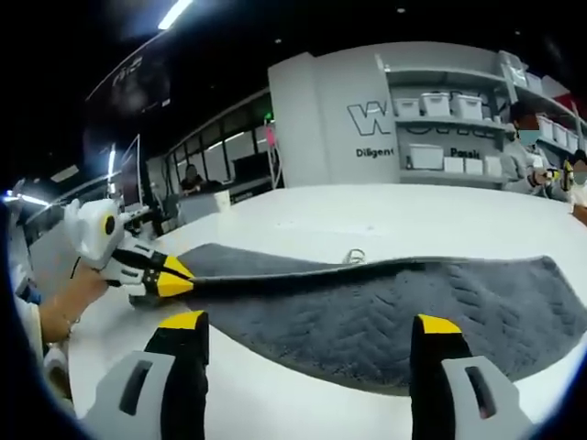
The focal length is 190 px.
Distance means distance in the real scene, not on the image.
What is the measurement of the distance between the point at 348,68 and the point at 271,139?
152.0cm

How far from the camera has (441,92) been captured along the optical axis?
4.798ft

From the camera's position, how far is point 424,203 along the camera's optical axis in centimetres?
50.8

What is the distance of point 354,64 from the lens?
1865 millimetres

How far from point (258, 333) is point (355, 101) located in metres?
2.721

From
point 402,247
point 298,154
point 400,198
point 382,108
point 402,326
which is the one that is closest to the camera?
point 402,326

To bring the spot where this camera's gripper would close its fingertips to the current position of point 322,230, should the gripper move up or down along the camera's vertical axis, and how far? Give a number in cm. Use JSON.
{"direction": "up", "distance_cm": 4.9}

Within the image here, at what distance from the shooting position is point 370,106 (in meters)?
2.058

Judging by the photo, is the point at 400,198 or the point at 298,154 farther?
the point at 298,154

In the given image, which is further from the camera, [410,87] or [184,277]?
[410,87]

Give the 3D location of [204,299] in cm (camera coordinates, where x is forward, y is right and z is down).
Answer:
(23.5, -13.8, 10.1)

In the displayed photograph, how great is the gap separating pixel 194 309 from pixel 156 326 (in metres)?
0.067

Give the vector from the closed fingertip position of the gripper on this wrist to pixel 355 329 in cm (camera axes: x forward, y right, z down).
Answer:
(3.2, 3.8, 4.0)

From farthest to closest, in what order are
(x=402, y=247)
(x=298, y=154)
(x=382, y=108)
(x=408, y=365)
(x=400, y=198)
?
(x=298, y=154), (x=382, y=108), (x=400, y=198), (x=402, y=247), (x=408, y=365)

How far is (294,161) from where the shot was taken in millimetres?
2671

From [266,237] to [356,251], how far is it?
210mm

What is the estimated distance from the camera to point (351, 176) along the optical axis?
2.508 m

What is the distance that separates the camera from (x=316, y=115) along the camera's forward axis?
2.299 metres

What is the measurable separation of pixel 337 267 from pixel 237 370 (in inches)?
7.36

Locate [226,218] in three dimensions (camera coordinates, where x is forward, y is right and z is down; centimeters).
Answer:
(68.0, -28.1, -3.3)

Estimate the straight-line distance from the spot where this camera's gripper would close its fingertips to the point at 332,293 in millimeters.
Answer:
91

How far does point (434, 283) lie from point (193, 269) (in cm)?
39.6

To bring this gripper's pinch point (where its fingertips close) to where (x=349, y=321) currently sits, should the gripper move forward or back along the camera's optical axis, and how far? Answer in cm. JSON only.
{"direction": "forward", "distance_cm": 4.2}

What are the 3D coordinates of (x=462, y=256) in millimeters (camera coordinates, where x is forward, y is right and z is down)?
(229, 254, 45)

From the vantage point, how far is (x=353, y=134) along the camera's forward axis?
2296mm

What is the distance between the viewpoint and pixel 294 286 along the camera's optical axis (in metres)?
0.237

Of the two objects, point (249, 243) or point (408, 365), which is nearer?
point (408, 365)
